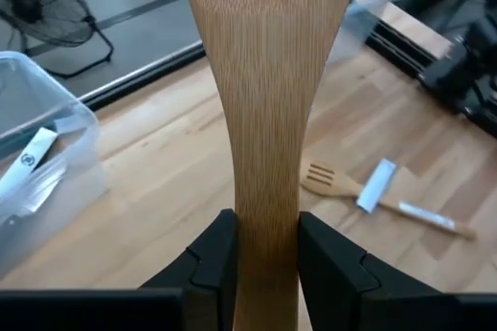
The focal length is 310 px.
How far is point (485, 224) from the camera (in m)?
0.50
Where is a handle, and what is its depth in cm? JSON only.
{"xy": [442, 223], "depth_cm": 48.5}
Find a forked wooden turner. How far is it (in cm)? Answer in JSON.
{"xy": [268, 37], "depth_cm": 8.6}
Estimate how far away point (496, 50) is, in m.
0.51
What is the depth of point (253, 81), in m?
0.09
